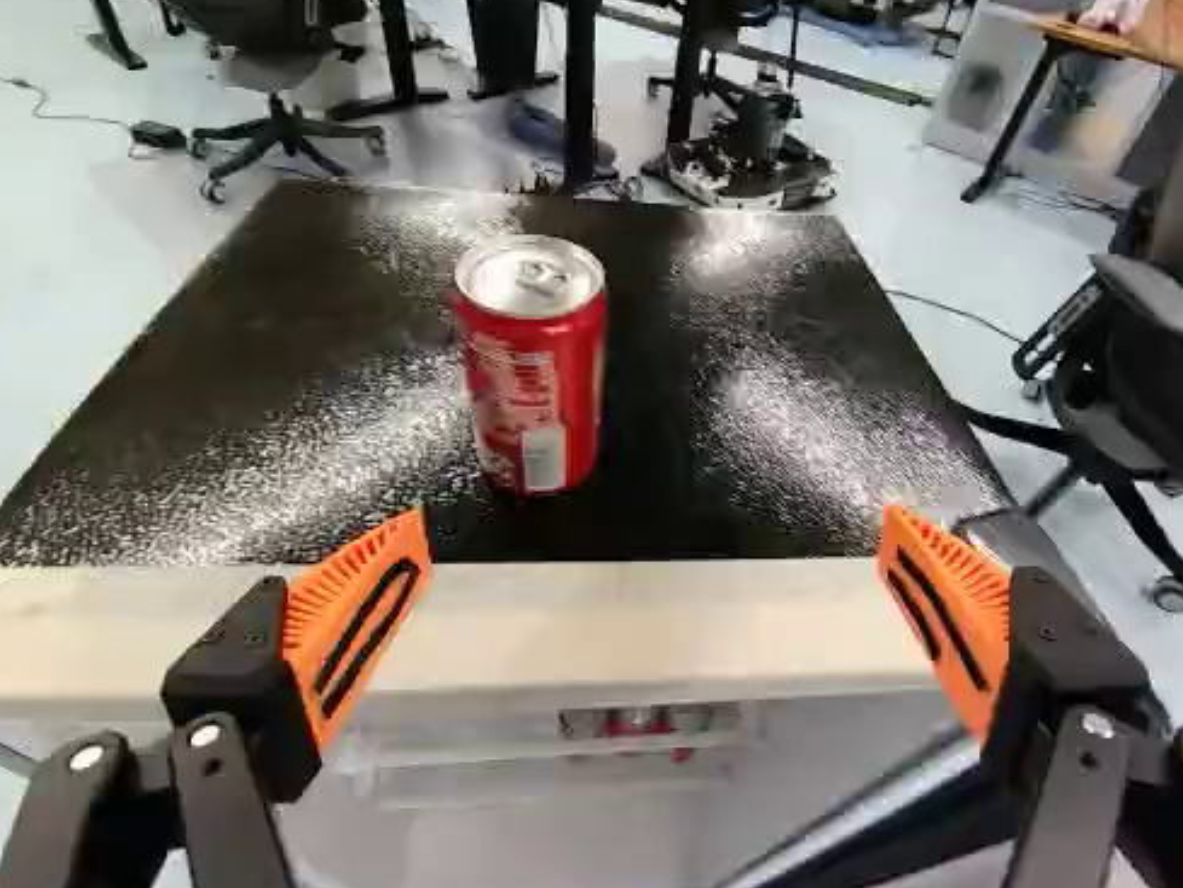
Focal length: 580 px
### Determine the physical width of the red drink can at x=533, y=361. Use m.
0.056

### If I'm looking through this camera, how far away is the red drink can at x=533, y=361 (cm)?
21.1

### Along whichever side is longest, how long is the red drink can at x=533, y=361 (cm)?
11.2

